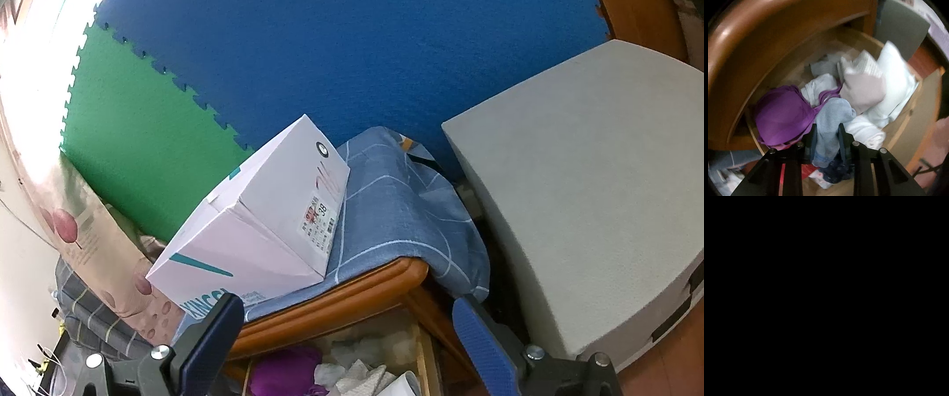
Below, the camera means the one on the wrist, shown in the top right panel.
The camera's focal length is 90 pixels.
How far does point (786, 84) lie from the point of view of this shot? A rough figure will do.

Around 221 mm.

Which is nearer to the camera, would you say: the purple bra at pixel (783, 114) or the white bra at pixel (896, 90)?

The white bra.

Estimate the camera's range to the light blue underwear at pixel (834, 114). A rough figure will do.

Around 116 mm.

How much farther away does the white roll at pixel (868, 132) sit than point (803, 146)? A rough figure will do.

Around 48 mm.

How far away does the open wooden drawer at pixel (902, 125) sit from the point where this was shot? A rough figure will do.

Around 124 mm.

